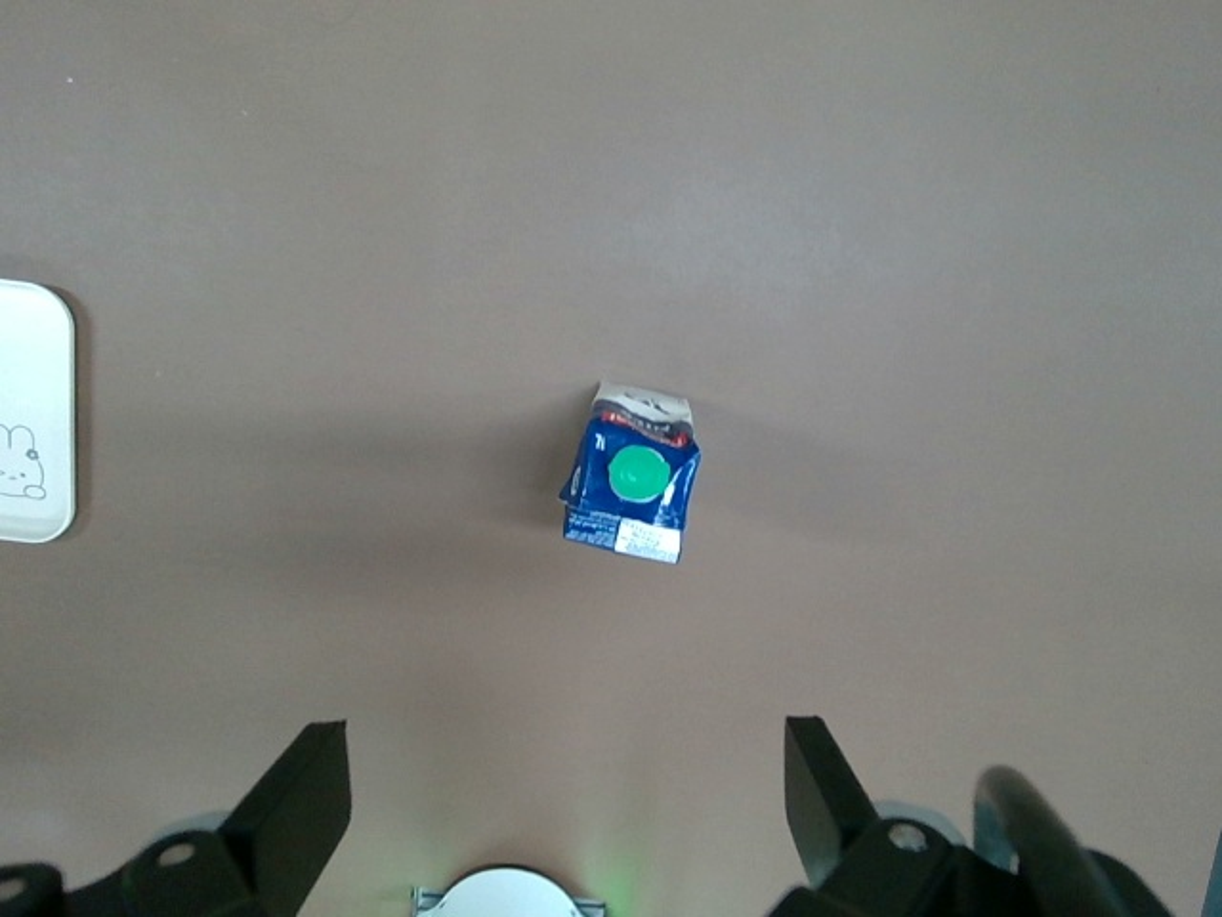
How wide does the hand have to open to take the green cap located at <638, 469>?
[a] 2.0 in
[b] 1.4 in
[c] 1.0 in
[b] 1.4 in
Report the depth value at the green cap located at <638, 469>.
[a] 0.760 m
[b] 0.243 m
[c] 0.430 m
[c] 0.430 m
